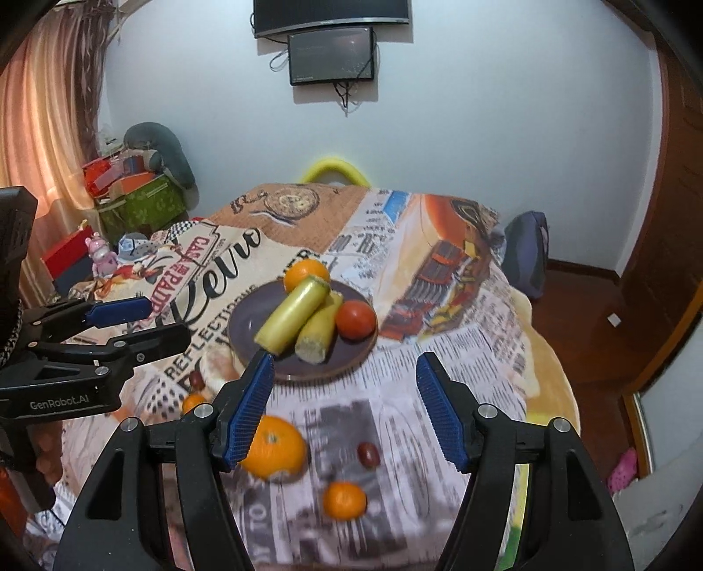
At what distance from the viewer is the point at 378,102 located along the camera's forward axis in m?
1.054

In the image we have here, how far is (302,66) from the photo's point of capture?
35.96 inches

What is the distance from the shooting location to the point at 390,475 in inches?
8.17

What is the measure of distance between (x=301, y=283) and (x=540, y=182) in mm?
1483

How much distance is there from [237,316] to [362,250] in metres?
0.250

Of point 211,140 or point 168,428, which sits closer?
point 168,428

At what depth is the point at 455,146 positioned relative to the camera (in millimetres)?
1117

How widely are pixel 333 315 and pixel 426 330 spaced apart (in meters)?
0.124

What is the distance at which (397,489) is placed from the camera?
0.196 metres

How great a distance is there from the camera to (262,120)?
3.854 ft

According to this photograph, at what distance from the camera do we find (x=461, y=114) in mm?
1006

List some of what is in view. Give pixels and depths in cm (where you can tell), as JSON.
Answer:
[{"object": "dark round plate", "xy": [246, 327], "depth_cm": 34.3}, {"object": "tomato", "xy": [356, 319], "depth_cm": 32.0}, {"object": "small mandarin", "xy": [193, 401]}, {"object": "small dark red fruit", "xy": [368, 453], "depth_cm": 21.9}, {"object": "backpack", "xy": [525, 253], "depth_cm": 112.3}]

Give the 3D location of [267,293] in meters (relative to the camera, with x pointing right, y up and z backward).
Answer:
(-0.112, -0.004, -0.396)

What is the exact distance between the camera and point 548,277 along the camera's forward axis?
53.03 inches

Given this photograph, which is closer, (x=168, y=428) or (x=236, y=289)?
(x=168, y=428)

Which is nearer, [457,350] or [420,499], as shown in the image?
[420,499]

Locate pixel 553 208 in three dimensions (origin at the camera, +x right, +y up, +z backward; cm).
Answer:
(121.8, 47.7, -117.1)

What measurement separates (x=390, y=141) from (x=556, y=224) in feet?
3.626
